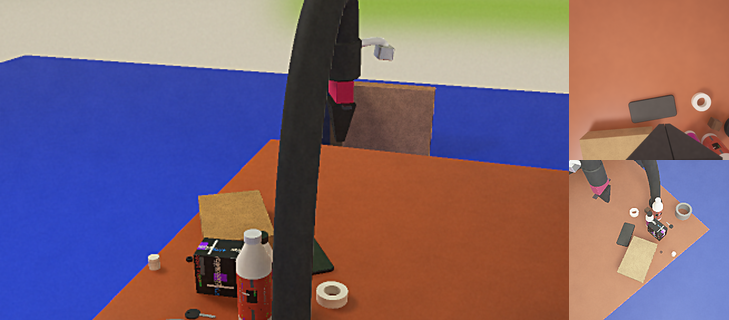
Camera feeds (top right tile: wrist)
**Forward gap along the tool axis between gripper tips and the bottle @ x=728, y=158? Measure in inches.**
5.4 in

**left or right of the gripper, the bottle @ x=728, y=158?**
right

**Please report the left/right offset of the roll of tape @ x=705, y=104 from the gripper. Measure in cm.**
right: 15.3 cm

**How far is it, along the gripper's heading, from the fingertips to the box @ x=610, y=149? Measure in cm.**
21.4 cm

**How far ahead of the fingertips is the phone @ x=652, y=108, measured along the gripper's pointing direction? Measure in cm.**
25.6 cm

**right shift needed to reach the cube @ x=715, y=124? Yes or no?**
yes

